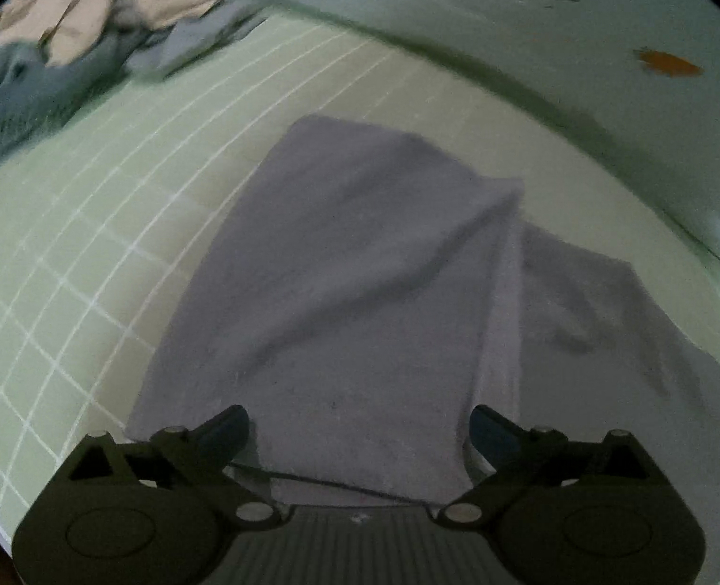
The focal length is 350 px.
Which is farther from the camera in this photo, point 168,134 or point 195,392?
point 168,134

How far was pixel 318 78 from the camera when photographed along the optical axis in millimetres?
369

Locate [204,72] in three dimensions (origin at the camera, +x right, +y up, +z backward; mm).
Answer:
(-192, 279, -349)

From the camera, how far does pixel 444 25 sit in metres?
0.303

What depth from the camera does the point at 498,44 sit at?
0.966 ft

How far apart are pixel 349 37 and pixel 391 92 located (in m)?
0.104

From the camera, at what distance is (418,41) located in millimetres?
338

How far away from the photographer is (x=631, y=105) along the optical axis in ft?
0.850

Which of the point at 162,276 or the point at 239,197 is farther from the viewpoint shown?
the point at 239,197

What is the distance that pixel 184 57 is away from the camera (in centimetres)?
35.7

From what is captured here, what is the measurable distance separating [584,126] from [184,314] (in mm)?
453

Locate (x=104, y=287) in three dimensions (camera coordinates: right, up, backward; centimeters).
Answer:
(-18.5, 0.8, -20.9)

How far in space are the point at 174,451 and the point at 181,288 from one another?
167 mm

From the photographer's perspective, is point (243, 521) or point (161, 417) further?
point (161, 417)

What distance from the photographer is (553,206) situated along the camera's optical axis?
338mm

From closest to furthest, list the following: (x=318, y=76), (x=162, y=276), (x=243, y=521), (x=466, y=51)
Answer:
(x=243, y=521), (x=162, y=276), (x=466, y=51), (x=318, y=76)

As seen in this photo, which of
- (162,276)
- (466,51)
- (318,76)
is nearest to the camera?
(162,276)

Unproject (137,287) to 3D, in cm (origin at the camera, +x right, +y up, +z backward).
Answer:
(-15.7, 0.6, -21.4)

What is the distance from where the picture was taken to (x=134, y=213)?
0.790 feet

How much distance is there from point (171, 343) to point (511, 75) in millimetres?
423

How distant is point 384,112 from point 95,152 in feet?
1.017

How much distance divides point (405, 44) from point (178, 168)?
29.6 centimetres

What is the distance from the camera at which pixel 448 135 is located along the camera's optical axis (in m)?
0.356
